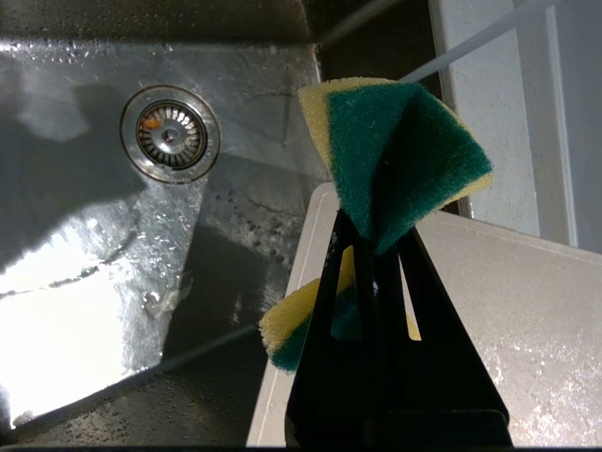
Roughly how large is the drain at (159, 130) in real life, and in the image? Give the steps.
True size ~ 11.7 cm
Edge pixels: (122, 118), (217, 150)
Size in pixels = sqrt((217 - 122)**2 + (150 - 118)**2) = 100 px
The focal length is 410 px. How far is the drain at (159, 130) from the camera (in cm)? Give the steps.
Distance = focal length * true size / size in pixels = 410 * 11.7 / 100 = 48.0 cm
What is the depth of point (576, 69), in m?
0.53
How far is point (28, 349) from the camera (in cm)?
42.1
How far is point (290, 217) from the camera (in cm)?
61.0
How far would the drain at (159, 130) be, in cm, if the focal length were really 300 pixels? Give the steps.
Distance = focal length * true size / size in pixels = 300 * 11.7 / 100 = 35.1 cm
